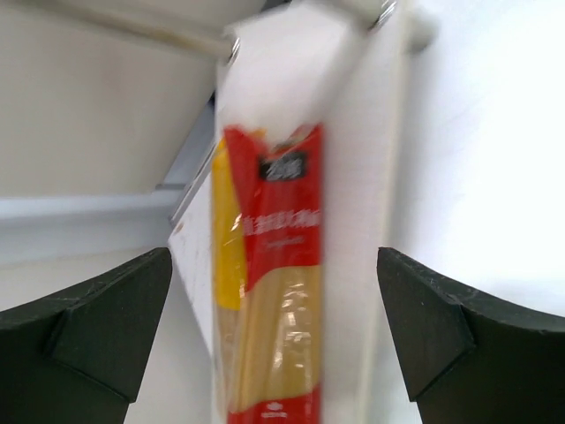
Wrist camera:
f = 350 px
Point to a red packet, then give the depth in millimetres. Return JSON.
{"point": [282, 291], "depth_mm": 258}
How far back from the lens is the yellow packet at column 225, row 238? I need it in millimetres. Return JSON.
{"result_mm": 299}
